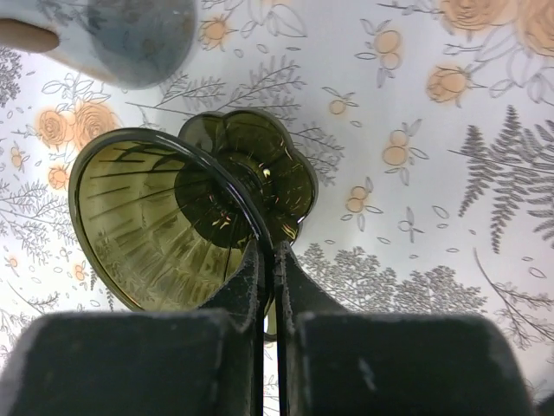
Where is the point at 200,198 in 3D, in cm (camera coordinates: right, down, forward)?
(-4.5, -0.6, 20.5)

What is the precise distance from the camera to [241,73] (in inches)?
8.23

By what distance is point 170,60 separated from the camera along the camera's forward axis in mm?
221

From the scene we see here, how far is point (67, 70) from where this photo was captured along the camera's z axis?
0.247 m

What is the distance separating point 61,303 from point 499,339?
35.3cm

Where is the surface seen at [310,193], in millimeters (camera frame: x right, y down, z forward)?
(19, -8, 184)

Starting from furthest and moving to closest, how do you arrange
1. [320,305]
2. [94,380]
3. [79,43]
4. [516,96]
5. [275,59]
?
[79,43], [275,59], [516,96], [320,305], [94,380]

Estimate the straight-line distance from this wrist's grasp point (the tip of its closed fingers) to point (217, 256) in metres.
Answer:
0.062

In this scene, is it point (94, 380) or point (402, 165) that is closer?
point (94, 380)

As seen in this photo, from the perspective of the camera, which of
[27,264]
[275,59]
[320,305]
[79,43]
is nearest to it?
[320,305]

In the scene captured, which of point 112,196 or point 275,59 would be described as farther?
point 275,59

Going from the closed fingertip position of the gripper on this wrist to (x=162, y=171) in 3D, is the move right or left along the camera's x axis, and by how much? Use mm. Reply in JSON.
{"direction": "left", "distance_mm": 59}

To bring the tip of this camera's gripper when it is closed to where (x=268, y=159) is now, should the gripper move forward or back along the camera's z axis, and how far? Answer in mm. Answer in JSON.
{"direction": "forward", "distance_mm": 31}

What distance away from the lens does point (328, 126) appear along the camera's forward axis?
200mm

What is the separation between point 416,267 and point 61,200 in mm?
274

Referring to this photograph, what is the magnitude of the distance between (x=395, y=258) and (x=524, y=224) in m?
0.069

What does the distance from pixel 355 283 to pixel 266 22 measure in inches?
6.62

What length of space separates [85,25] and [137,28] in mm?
43

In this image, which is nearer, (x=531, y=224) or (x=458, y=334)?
(x=458, y=334)

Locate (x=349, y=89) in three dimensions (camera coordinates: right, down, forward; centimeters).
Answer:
(4.2, -6.8, 19.3)

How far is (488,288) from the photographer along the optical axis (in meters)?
0.193

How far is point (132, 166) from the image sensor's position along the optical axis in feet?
0.551

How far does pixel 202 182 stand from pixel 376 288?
0.125 m

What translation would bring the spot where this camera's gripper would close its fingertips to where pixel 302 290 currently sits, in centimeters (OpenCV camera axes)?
(0.9, 0.4, -5.9)

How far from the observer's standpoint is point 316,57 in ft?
0.637

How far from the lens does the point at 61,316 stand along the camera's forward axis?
1.33 inches

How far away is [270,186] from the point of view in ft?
0.593
